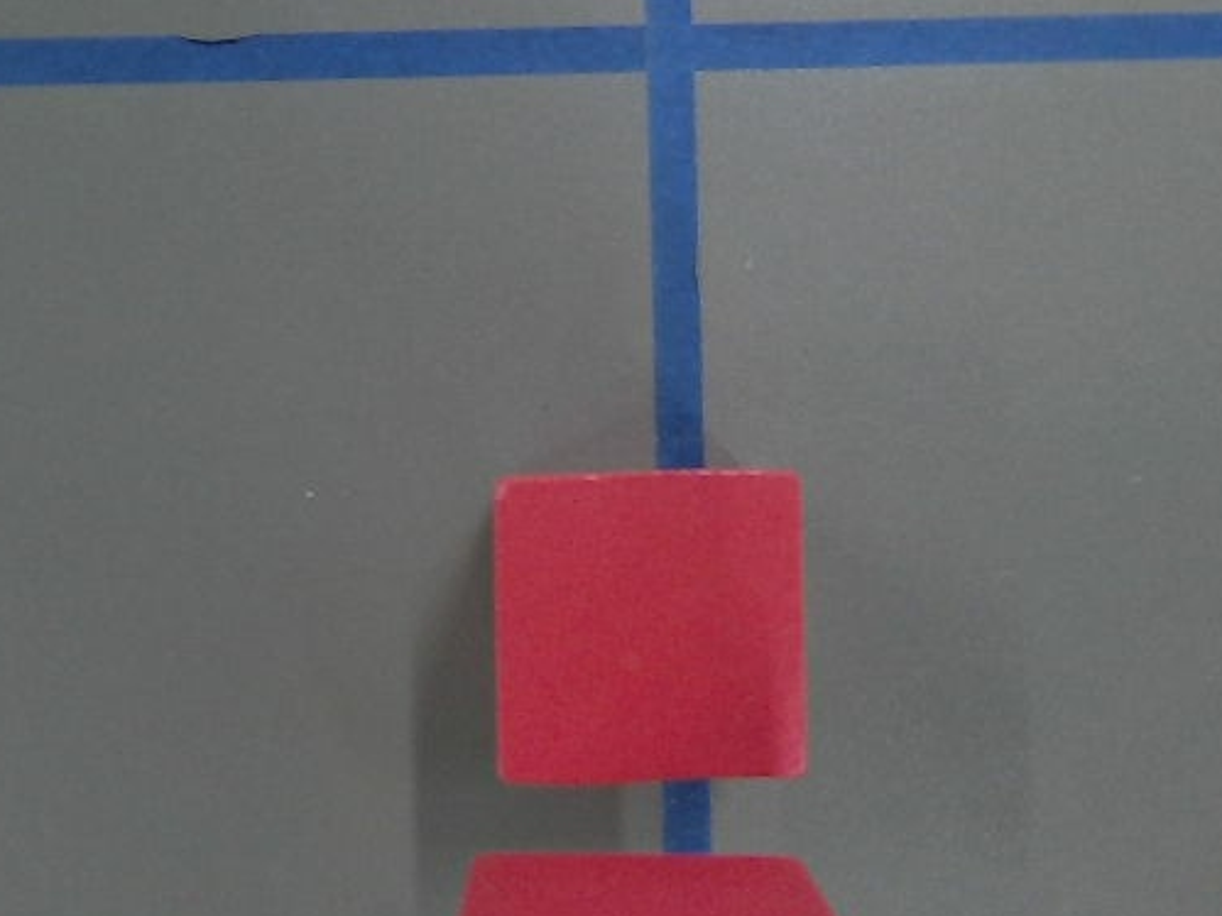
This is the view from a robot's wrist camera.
The real-world width of the block @ column 647, row 591 is close to 5 centimetres.
